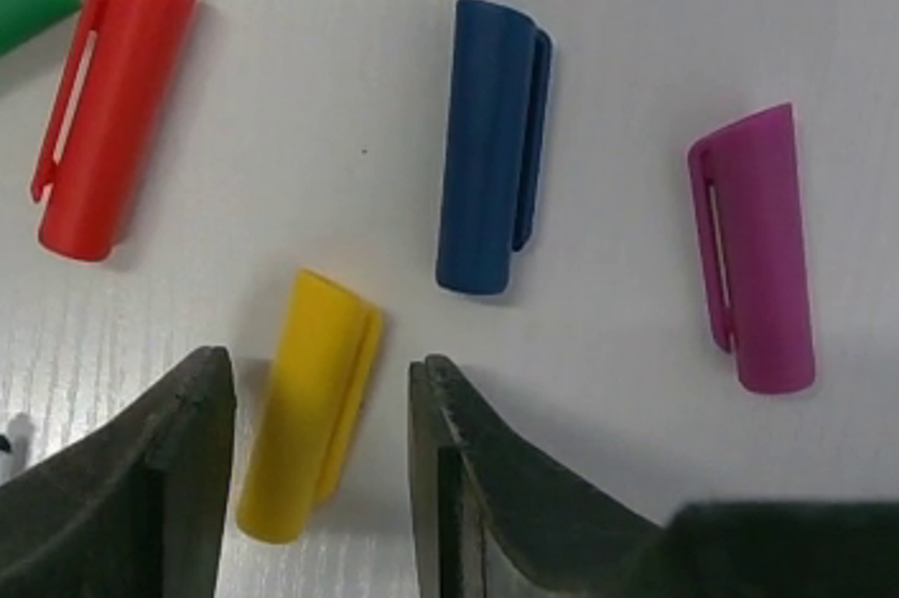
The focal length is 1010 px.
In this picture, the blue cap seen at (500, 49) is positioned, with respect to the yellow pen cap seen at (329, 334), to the right.
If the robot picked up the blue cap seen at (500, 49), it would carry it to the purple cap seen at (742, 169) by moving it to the right in the frame.
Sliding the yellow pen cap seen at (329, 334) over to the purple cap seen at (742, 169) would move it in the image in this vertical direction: up.
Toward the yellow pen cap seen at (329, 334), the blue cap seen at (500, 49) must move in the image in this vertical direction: down.
